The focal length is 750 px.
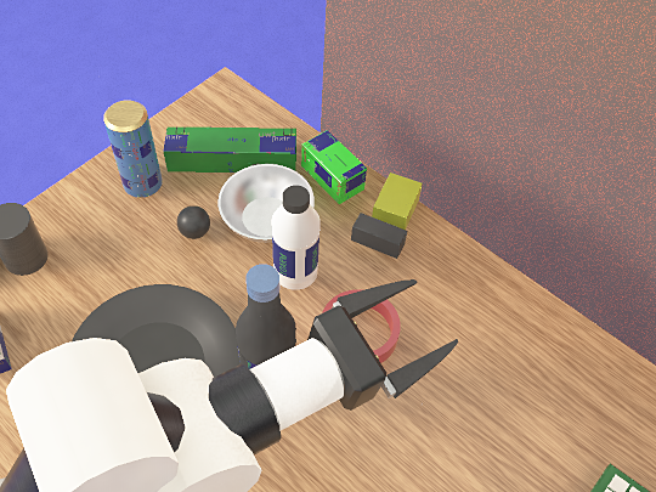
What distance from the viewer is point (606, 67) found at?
990mm

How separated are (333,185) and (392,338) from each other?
23.3 cm

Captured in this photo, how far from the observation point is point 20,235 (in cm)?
87.0

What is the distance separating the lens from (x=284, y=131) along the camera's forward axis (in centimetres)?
102.6

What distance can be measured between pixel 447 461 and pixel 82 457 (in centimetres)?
46.3

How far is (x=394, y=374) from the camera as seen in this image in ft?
2.063

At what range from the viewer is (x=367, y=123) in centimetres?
141.3

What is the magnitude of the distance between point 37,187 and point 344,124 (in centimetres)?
110.4

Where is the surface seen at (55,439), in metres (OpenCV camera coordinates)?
(-0.176, 0.125, 0.474)

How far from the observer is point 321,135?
3.342ft

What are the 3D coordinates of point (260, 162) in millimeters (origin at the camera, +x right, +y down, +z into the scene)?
(-91, -113, 1018)

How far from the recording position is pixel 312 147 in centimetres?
100.6

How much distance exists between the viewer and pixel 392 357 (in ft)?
2.898

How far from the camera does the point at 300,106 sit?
7.761 ft

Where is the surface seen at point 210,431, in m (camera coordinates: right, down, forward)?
(-0.086, 0.137, 0.548)
